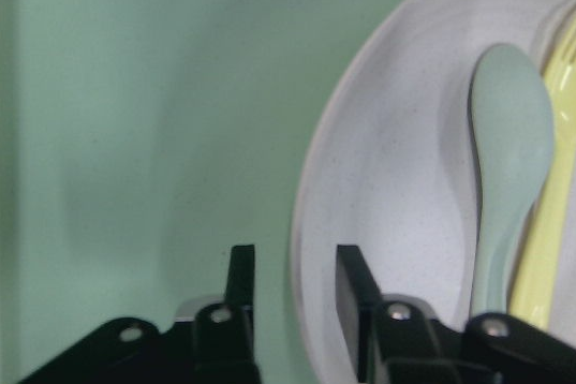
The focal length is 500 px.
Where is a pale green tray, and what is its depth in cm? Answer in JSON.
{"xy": [171, 43], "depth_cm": 15.9}
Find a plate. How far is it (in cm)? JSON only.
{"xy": [387, 188], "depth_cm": 19.1}
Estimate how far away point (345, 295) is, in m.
0.13
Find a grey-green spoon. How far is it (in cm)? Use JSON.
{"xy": [508, 97], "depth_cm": 18.6}
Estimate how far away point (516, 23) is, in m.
0.19
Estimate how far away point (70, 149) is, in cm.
15.5
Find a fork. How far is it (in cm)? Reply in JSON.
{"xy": [571, 67], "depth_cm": 20.0}
